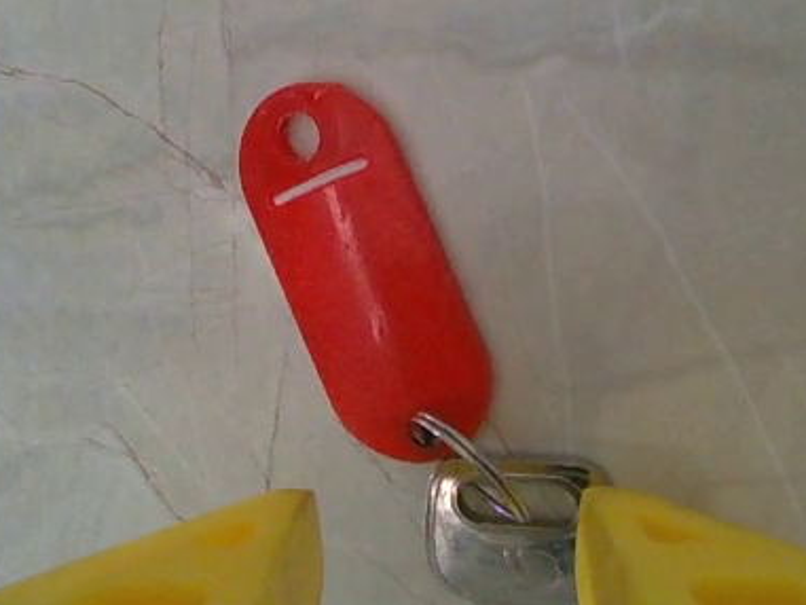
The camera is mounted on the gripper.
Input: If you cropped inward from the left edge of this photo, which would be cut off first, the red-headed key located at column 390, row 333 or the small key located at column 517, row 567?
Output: the red-headed key
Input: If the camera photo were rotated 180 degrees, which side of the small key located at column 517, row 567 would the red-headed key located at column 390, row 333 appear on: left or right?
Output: right
